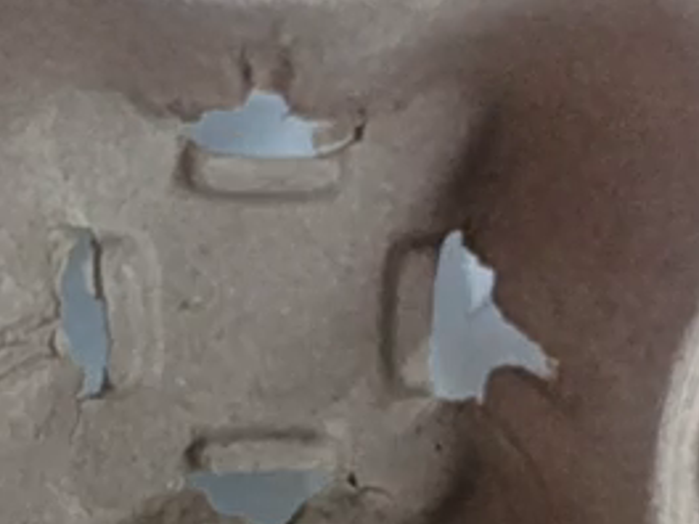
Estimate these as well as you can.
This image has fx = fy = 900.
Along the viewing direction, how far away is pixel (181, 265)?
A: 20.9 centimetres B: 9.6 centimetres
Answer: B
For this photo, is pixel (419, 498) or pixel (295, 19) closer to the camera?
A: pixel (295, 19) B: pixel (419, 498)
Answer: A
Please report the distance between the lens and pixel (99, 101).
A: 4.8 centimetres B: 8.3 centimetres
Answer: B
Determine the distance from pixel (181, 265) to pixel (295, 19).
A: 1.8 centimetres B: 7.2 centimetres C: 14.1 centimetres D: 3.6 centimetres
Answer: D
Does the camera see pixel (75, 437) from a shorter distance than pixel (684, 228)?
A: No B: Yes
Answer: A
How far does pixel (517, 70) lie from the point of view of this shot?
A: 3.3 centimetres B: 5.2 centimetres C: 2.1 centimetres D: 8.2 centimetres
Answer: D
